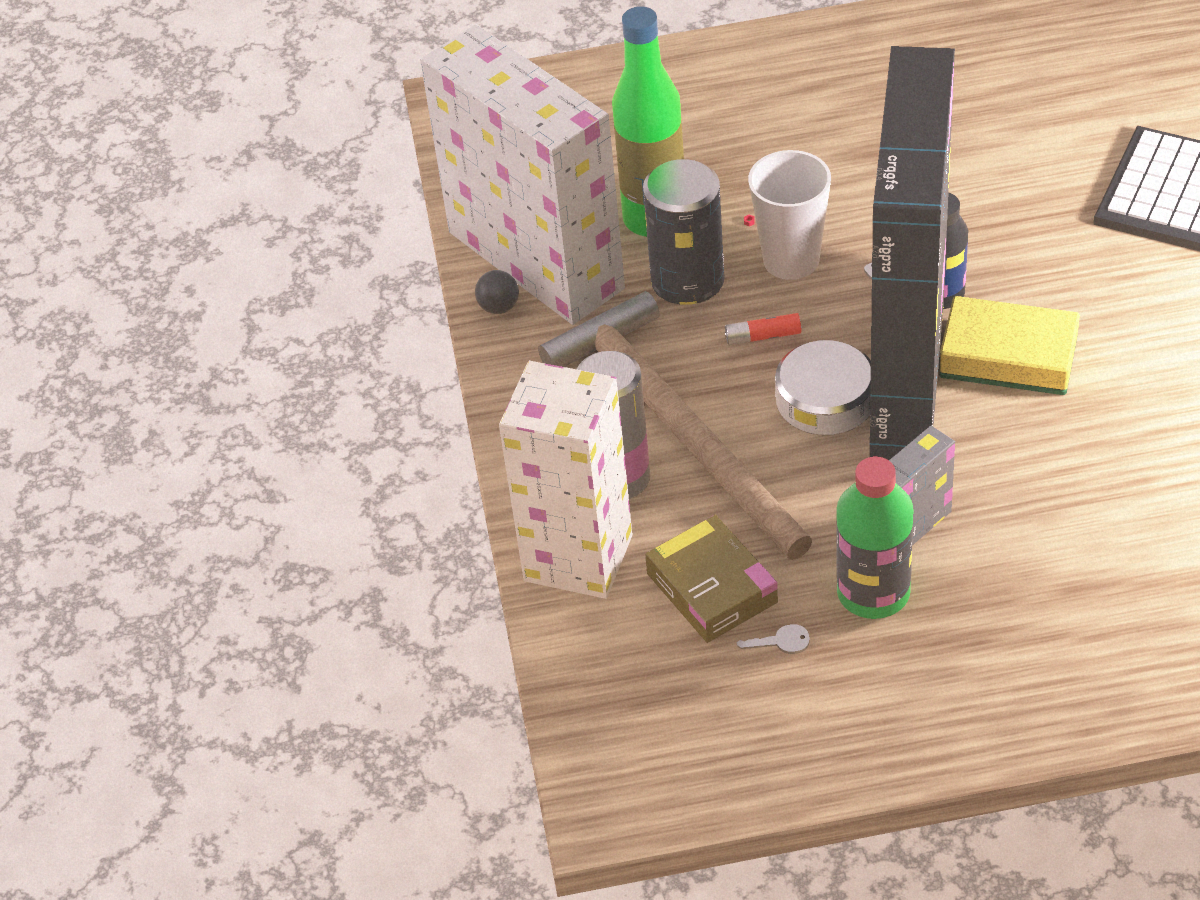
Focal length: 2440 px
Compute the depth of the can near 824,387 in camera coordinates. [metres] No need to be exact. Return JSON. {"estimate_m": 2.0}
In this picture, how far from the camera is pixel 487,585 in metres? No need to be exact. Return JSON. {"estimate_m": 2.9}
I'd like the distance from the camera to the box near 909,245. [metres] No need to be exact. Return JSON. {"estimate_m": 1.8}
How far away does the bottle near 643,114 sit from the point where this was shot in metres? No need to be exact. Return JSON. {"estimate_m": 2.1}
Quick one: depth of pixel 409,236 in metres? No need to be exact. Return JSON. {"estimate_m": 3.3}
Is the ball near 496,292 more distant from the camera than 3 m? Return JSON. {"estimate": false}
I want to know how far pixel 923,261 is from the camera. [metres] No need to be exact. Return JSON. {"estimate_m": 1.8}
